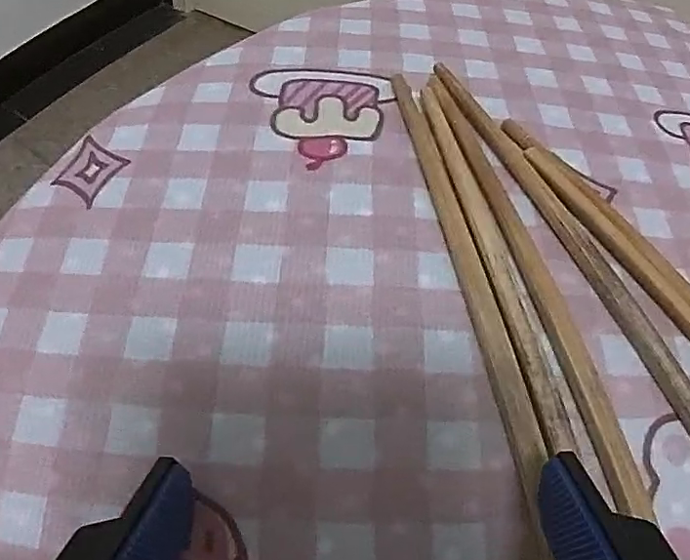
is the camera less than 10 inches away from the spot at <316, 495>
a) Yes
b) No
a) Yes
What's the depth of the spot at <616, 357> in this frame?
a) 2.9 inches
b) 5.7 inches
b) 5.7 inches
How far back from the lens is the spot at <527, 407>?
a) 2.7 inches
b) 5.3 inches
b) 5.3 inches
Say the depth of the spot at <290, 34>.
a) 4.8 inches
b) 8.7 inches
b) 8.7 inches
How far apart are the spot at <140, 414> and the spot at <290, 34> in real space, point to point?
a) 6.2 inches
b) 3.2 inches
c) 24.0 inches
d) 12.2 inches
a) 6.2 inches
